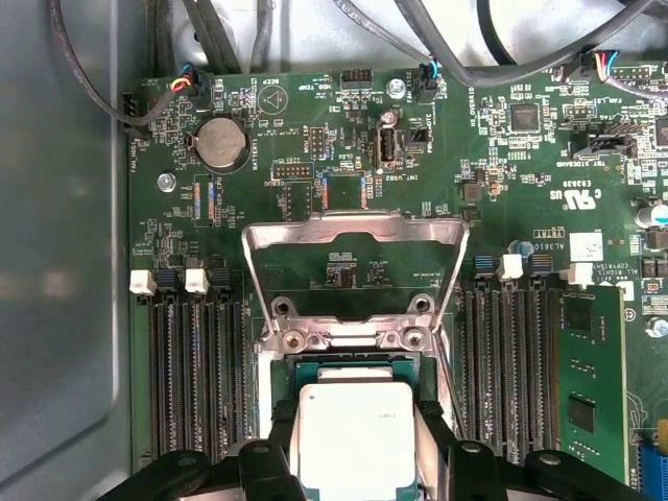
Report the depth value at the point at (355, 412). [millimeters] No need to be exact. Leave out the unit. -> 154
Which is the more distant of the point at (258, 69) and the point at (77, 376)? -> point at (258, 69)
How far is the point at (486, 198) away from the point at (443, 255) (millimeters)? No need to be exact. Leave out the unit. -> 29
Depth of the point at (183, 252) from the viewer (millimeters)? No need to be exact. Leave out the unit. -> 168
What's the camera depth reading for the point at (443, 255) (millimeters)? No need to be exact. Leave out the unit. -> 166
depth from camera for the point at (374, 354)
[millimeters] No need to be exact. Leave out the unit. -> 160
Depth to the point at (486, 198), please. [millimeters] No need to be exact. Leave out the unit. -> 166
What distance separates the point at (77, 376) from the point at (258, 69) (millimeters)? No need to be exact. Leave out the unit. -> 141
